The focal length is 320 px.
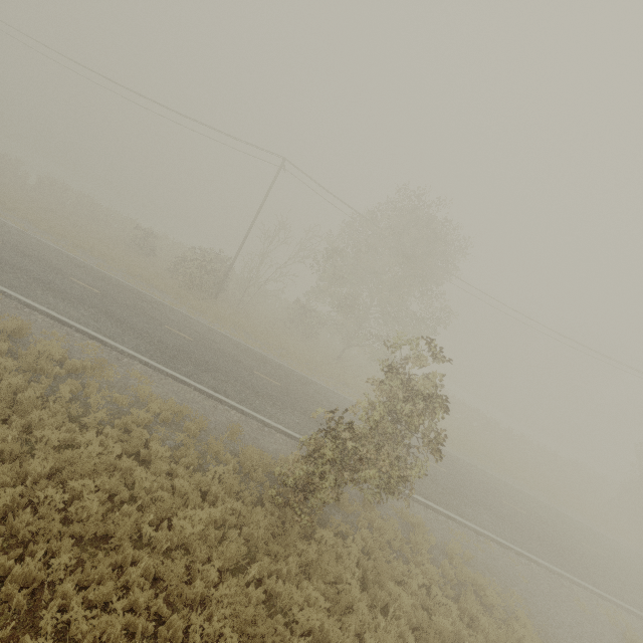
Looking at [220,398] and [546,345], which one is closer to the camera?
[220,398]

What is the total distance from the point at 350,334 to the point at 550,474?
2220 centimetres

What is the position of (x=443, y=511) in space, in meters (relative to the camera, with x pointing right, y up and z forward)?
(5.09, -7.94, 13.41)

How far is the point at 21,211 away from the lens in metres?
20.9

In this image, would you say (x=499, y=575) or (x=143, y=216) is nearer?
(x=499, y=575)

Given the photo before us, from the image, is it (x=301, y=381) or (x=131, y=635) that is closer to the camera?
(x=131, y=635)

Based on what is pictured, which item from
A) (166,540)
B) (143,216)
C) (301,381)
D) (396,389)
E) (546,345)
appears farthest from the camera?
(546,345)

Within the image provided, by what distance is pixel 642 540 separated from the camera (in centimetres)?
2472

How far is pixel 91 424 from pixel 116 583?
4176 millimetres

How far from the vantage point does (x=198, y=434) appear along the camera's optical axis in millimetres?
10031

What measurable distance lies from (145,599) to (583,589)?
17.4 m

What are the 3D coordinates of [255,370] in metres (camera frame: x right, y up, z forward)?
(-3.42, -2.53, 16.69)

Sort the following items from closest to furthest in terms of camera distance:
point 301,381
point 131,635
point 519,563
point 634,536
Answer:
point 131,635, point 519,563, point 301,381, point 634,536

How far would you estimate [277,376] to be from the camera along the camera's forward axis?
17.5m

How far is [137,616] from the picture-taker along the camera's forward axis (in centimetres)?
537

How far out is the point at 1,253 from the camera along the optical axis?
47.2ft

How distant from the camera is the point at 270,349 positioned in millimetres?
21578

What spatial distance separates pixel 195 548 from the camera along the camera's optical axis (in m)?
7.03

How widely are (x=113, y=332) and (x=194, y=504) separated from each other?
8.60m
